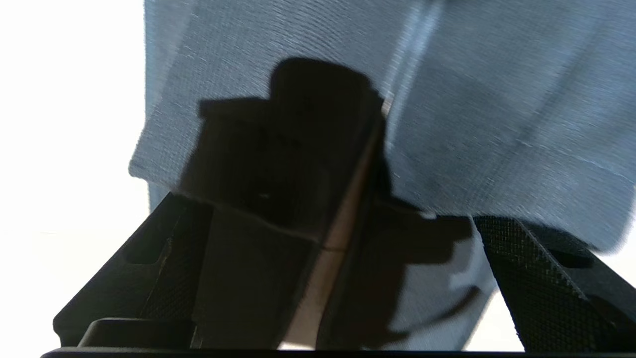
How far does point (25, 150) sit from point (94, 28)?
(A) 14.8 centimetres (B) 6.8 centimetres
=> (B) 6.8 centimetres
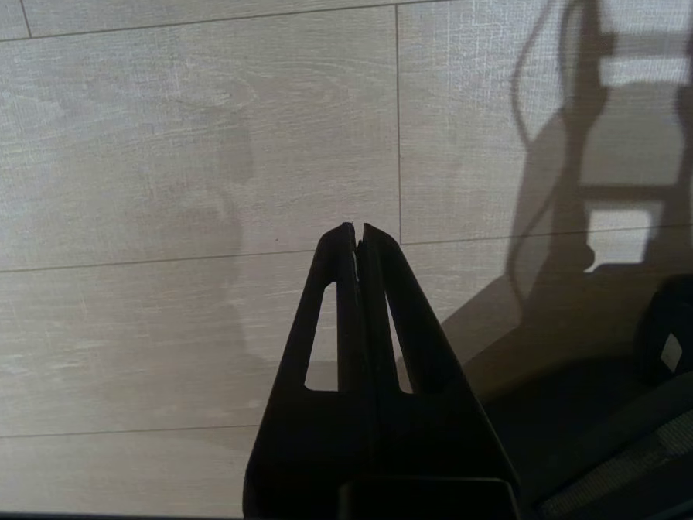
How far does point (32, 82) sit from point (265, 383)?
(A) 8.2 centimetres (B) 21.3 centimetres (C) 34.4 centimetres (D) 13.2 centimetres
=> (C) 34.4 centimetres
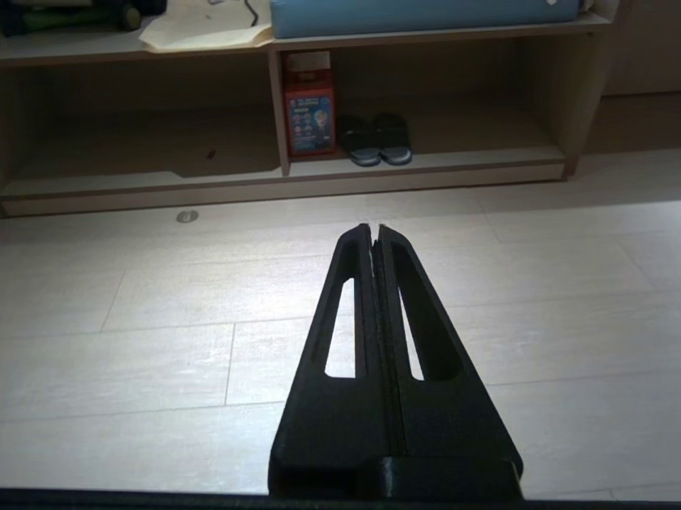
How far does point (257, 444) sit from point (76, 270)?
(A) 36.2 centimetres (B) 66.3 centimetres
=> (B) 66.3 centimetres
